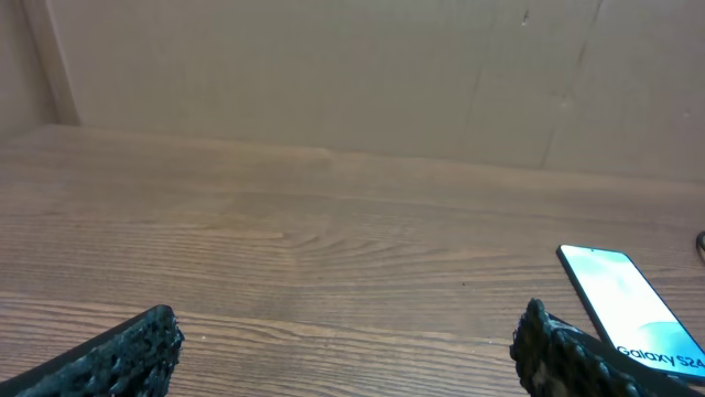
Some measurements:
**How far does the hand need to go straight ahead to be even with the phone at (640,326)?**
Approximately 6.4 inches

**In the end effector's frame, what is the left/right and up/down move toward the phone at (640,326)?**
10.0 inches right, then 6.6 inches down

